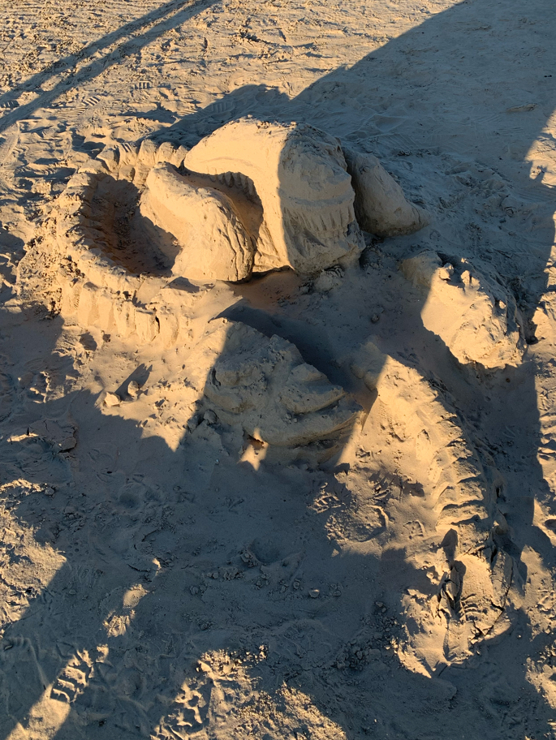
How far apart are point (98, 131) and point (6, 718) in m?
5.53

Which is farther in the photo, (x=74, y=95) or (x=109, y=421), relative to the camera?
(x=74, y=95)

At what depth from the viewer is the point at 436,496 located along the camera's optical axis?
11.0ft

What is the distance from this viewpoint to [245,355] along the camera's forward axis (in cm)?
358

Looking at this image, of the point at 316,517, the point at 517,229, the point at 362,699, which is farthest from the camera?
the point at 517,229

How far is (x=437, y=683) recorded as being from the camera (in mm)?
2831

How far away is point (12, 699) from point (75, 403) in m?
1.87

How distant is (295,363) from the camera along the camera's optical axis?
3.56 m

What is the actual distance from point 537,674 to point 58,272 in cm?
416

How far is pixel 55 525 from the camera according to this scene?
3.46m

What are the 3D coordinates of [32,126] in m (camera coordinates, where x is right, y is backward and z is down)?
(-2.70, -6.54, -2.69)

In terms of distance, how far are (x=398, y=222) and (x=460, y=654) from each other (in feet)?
9.50

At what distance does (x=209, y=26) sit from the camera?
7612mm

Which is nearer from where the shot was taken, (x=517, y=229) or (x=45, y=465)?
(x=45, y=465)

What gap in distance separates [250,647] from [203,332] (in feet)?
6.20

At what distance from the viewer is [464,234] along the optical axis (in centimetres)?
474

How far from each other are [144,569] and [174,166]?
3062 millimetres

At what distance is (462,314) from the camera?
151 inches

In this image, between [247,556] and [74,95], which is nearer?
[247,556]

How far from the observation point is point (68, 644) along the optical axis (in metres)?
3.00

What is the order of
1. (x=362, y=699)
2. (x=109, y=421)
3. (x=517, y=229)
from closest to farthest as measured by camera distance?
(x=362, y=699)
(x=109, y=421)
(x=517, y=229)

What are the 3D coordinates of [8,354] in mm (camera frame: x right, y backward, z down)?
(-2060, -4631, -120)

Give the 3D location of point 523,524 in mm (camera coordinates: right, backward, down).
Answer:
(1388, -3367, 873)
